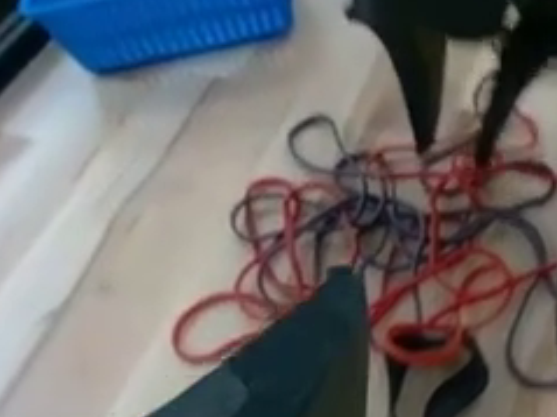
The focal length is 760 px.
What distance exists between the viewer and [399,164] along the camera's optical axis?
14.28 inches

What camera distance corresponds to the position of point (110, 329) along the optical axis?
13.53 inches

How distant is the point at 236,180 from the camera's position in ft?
1.258

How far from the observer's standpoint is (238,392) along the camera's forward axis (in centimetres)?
7.0

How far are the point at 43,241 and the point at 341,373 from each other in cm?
33.0

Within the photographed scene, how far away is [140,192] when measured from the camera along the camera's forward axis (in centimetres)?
39.4

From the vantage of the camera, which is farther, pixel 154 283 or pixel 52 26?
pixel 52 26

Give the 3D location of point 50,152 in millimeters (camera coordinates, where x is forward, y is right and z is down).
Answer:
(431, -121, -31)

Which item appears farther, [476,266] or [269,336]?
[476,266]

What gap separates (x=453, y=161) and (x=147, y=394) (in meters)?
0.170

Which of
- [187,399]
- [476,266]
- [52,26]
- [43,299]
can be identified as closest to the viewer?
[187,399]

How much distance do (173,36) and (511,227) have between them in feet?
0.746

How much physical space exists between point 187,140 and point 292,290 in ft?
0.389

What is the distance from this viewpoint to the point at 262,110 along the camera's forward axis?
16.20 inches

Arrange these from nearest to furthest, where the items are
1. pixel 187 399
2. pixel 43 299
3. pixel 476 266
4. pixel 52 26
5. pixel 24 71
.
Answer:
1. pixel 187 399
2. pixel 476 266
3. pixel 43 299
4. pixel 52 26
5. pixel 24 71

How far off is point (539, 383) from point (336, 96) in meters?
0.192

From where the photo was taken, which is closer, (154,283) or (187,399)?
(187,399)

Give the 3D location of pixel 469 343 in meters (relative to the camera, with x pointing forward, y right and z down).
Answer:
(0.289, 0.075, 0.052)

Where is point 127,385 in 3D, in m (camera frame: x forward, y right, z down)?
(0.324, -0.060, 0.071)

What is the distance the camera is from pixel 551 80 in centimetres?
37.4

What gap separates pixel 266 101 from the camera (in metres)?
0.416

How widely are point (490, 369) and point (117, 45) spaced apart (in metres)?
0.280

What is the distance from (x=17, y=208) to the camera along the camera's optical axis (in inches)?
16.05
